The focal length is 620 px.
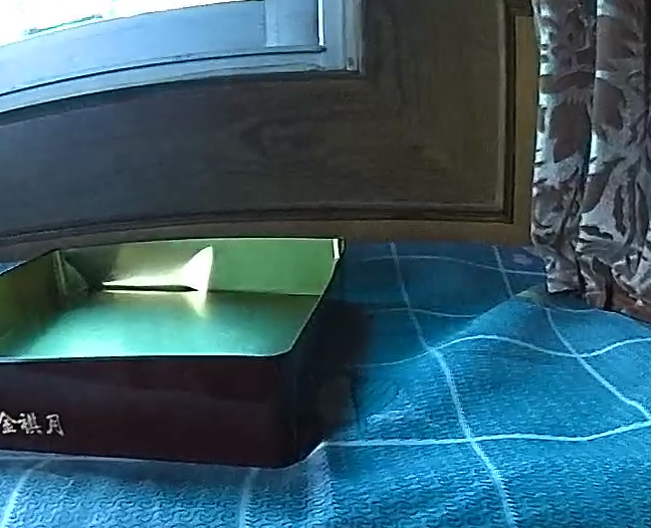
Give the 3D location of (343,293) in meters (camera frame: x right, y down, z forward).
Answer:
(0.016, 0.027, 0.574)

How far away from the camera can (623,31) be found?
52.6 centimetres

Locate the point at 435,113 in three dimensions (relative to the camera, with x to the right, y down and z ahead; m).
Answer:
(0.130, -0.189, 0.739)

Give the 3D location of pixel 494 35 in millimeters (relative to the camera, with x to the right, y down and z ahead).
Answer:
(201, -294, 716)

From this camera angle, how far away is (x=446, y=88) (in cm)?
73.2

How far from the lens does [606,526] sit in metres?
0.256

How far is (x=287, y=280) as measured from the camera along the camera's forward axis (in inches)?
25.59

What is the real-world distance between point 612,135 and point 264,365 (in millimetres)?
438

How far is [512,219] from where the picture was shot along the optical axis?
30.25 inches

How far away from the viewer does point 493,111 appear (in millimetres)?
739

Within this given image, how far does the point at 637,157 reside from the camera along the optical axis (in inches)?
21.81

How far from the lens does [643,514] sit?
0.260m

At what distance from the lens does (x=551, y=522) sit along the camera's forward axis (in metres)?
0.259

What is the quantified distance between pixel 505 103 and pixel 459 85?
0.198 ft
